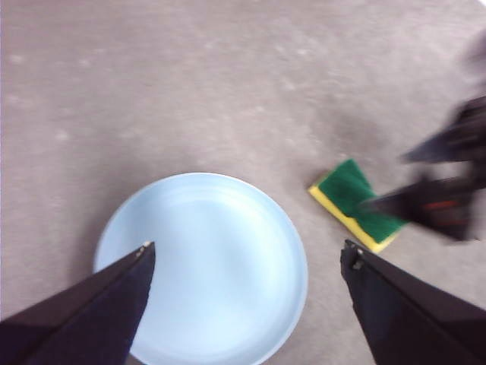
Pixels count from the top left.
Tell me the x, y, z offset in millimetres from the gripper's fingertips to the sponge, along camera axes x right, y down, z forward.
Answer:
[113, -23, 286]
